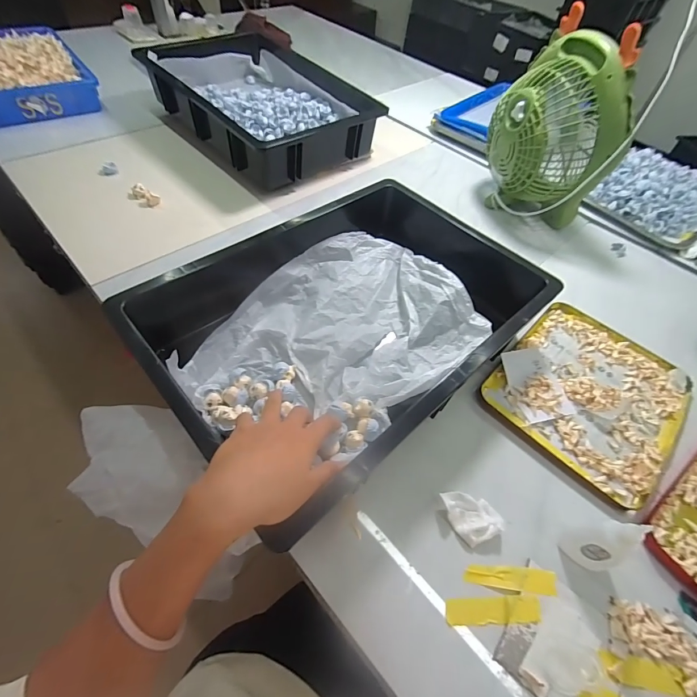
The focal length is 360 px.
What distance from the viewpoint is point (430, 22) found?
212.9cm

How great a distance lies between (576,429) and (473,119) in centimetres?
78.4

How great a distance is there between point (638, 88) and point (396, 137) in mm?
1700

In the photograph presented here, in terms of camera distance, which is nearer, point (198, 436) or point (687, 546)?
point (198, 436)

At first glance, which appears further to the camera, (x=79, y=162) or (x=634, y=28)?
(x=79, y=162)

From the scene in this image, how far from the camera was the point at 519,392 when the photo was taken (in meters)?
0.450

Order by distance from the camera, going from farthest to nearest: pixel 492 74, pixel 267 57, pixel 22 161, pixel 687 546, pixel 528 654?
pixel 492 74
pixel 267 57
pixel 22 161
pixel 687 546
pixel 528 654

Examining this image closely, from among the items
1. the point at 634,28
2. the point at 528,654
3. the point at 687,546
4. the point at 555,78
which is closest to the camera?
the point at 528,654

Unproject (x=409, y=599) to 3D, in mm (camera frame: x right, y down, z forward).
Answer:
(54, 224, 320)

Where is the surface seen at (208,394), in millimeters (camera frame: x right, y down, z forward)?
(-155, 50, 395)

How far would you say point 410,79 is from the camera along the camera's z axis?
41.87 inches

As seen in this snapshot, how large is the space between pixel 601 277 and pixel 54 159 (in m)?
1.029

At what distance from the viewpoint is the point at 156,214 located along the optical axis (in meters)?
0.609

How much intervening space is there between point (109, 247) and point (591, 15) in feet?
6.934

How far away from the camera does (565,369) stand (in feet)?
1.592

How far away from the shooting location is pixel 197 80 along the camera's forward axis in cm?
80.6

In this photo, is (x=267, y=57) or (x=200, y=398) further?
(x=267, y=57)

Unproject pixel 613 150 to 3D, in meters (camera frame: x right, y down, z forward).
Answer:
(0.396, -0.296, 0.535)

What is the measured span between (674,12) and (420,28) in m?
1.261

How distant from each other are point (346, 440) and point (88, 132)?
2.946 ft

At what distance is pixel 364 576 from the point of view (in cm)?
32.8

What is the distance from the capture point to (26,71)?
723 millimetres

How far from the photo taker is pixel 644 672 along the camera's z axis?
30.4 centimetres
